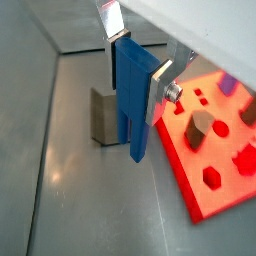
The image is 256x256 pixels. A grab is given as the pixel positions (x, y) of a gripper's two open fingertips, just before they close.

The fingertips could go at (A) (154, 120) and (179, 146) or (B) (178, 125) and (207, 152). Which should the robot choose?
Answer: B

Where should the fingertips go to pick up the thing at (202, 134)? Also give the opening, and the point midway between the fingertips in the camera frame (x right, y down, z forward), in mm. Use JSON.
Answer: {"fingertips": [[181, 121], [210, 142]], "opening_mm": 60, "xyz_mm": [139, 4, 308]}

